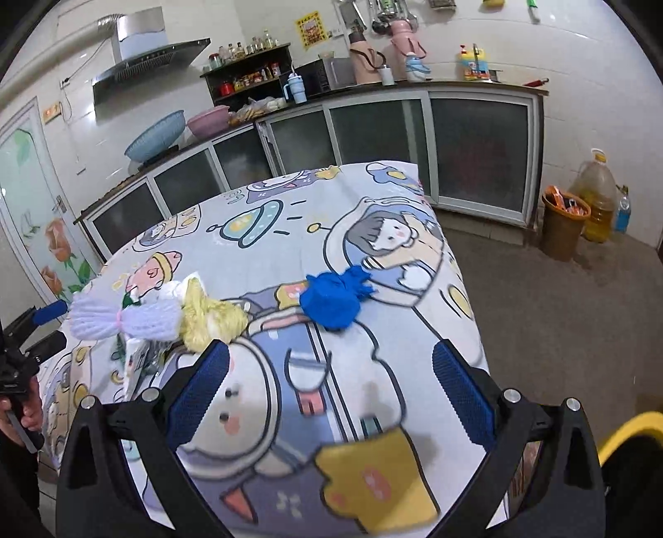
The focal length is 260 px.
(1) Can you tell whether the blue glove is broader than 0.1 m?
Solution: no
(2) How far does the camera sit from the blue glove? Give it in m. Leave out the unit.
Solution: 0.224
